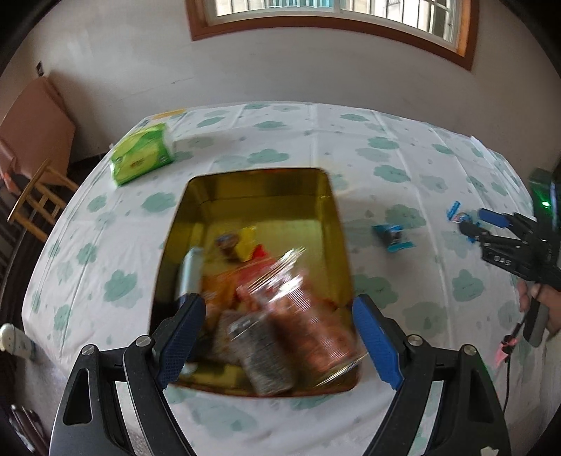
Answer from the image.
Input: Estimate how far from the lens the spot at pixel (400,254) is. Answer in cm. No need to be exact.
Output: 24 centimetres
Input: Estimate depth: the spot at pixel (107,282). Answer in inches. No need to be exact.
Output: 9 inches
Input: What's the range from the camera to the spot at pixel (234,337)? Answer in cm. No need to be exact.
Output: 14 centimetres
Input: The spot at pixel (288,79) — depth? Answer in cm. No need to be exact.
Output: 92 centimetres
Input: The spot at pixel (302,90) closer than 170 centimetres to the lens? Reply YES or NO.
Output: YES
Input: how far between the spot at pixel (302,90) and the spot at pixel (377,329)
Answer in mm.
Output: 1219 millimetres
